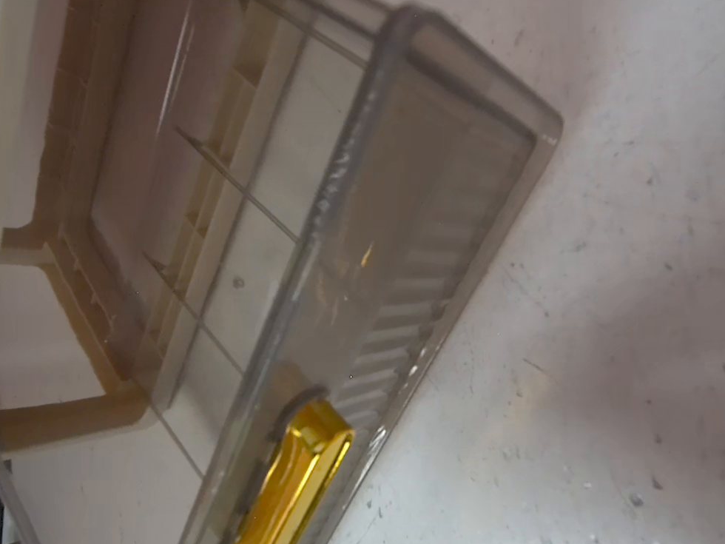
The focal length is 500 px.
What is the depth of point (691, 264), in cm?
11.4
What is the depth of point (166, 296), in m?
0.23
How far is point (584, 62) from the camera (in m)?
0.12
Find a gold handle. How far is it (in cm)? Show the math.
Position in the image: (314, 445)
Edge pixels: (263, 480), (315, 507)
Span in the image = sqrt((315 - 263)^2 + (507 - 480)^2) = 59 px
Real span ≈ 1.4 cm
Distance from the camera = focal length * real span / span in the image = 500 * 1.4 / 59 = 11.9 cm
